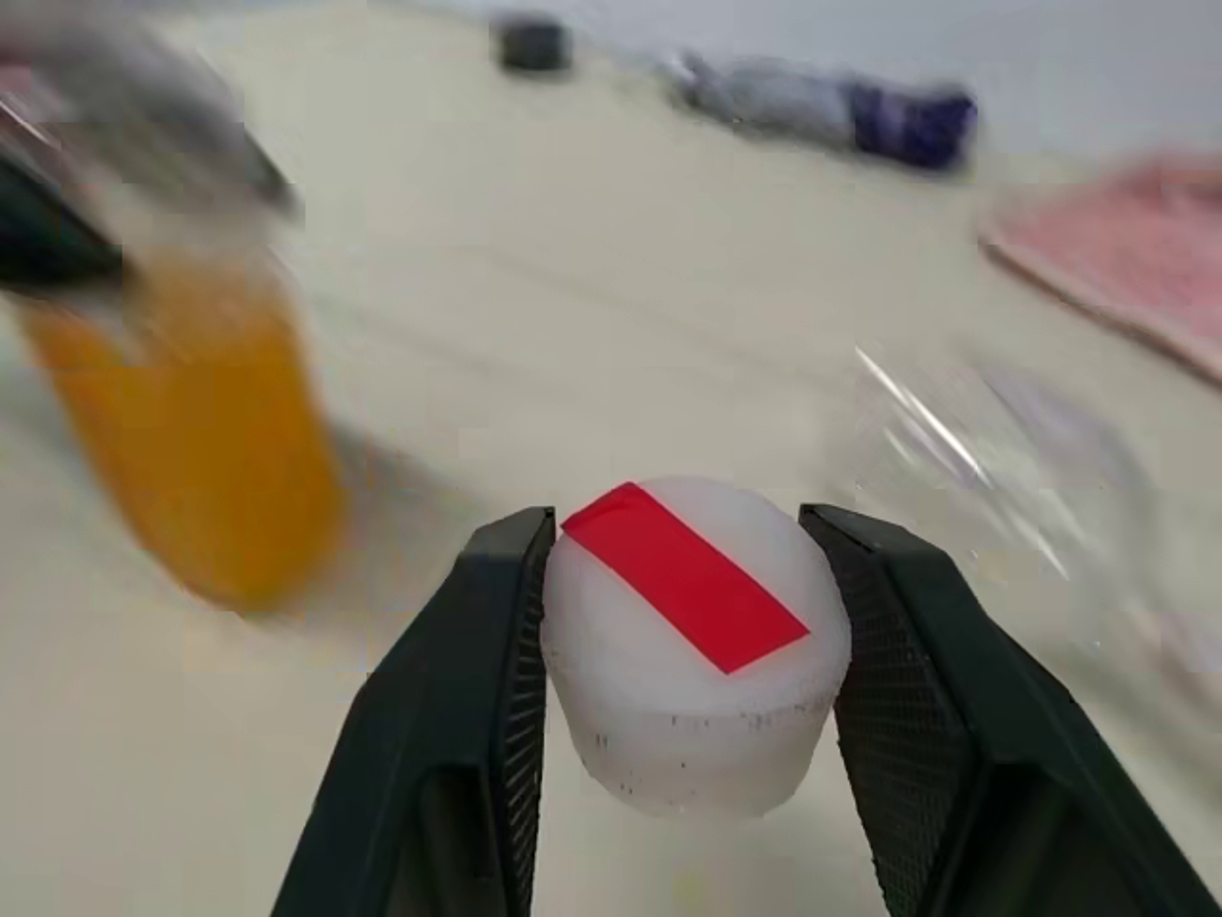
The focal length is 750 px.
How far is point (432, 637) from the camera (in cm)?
6.9
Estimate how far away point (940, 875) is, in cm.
6.3
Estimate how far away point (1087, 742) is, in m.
0.060
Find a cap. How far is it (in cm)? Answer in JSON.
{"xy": [695, 642], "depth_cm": 7.6}
